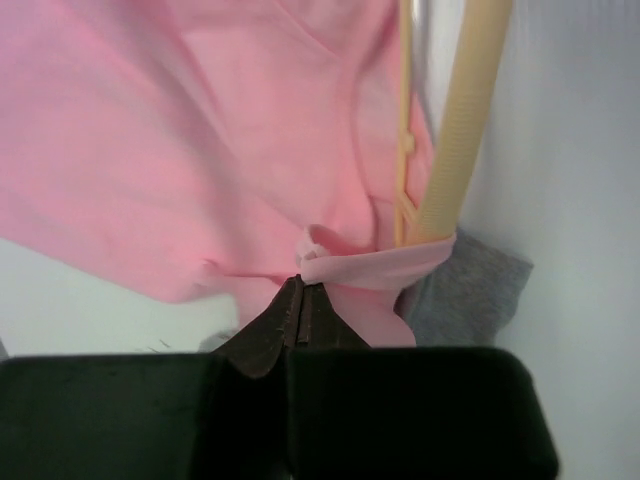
- distant one of the point at x=431, y=232, the point at x=125, y=266: The point at x=125, y=266.
- distant one of the point at x=153, y=381, the point at x=533, y=282: The point at x=533, y=282.
- the point at x=125, y=266 / the point at x=153, y=381 distance: 36cm.
- the point at x=350, y=134 distance from lens: 26cm.
- lens-to-point at x=528, y=276 distance: 27cm.
- the point at x=351, y=190 distance from lens: 27cm.
- Distance (the point at x=431, y=232, the point at x=533, y=282): 10cm.
